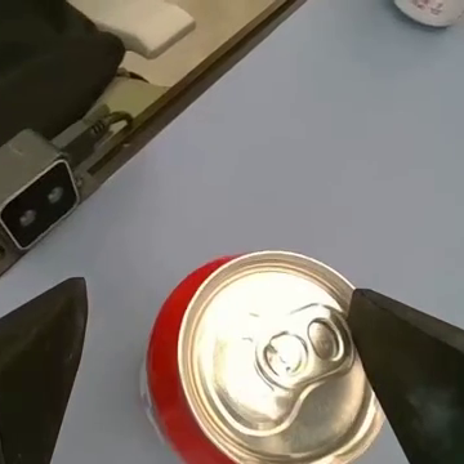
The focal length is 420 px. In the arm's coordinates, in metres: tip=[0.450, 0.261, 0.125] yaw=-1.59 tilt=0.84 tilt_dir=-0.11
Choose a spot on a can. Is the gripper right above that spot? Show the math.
Can: at (271, 355)
Where the gripper would land: (231, 305)
Gap right in the picture: about 0.009 m
Gap up in the picture: about -0.013 m
Picture right, in the arm's axes = (cos(yaw), sin(yaw)) = (cos(-1.59), sin(-1.59)) = (-0.019, -1.000)
Picture up, in the arm's axes = (-sin(yaw), cos(yaw)) = (1.000, -0.019)
Move = gap right * picture right + gap up * picture up = 0.009 * (-0.019, -1.000) + (-0.013) * (1.000, -0.019) = (-0.013, -0.009) m
Target = tip + move = (0.450, 0.261) + (-0.013, -0.009) = (0.437, 0.252) m
Distance to move = sqrt((-0.013)^2 + (-0.009)^2) = 0.016 m
Lined up (within 0.02 m)? 0.016 < 0.02, so yes
